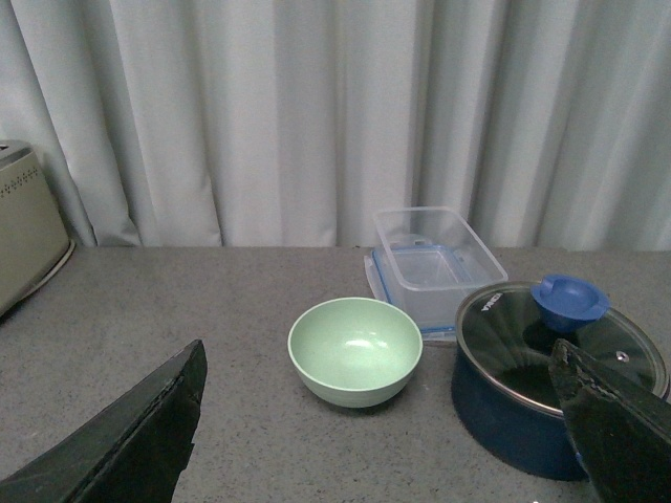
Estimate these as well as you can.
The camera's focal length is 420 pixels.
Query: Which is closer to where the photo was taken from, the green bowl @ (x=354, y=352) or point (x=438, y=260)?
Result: Going with the green bowl @ (x=354, y=352).
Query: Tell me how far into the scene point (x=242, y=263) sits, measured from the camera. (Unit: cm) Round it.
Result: Point (x=242, y=263) sits about 65 cm away.
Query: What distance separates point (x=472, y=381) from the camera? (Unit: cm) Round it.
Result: Maybe 36 cm.
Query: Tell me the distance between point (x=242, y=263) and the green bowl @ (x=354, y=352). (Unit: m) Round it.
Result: Around 0.27 m.
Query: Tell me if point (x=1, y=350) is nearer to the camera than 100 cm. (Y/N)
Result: Y
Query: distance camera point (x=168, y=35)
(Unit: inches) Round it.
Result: Point (x=168, y=35) sits about 21 in away.
